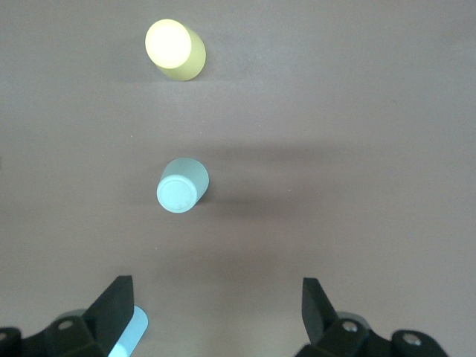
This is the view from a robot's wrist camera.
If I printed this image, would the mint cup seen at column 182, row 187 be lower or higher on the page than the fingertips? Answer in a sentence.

In the image, the mint cup seen at column 182, row 187 appears higher than the fingertips.

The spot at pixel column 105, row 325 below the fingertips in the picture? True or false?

True.

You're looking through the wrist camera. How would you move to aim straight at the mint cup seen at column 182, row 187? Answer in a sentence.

Move 2.6 inches to the left and 0.9 inches up to align with the mint cup seen at column 182, row 187.

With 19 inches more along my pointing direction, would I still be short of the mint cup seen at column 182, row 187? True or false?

false

